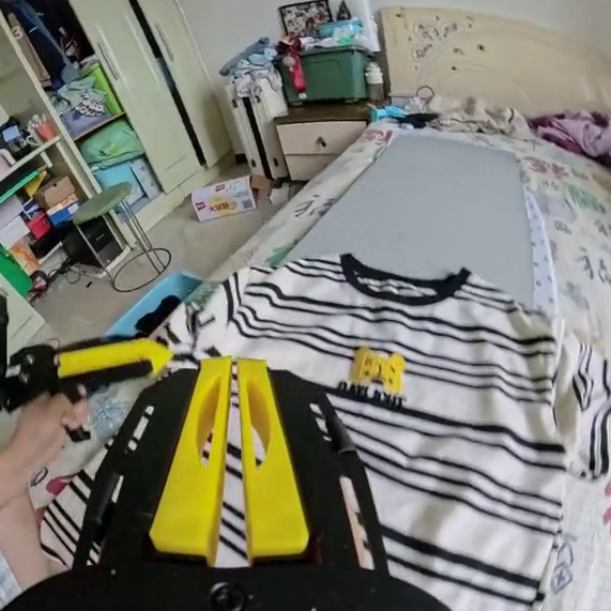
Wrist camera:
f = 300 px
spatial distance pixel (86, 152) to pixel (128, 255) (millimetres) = 744
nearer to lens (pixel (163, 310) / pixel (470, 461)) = pixel (470, 461)
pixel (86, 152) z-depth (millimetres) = 1464
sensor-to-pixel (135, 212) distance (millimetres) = 1838
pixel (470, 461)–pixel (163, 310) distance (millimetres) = 910
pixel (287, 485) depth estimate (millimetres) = 64
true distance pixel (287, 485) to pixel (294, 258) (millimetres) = 497
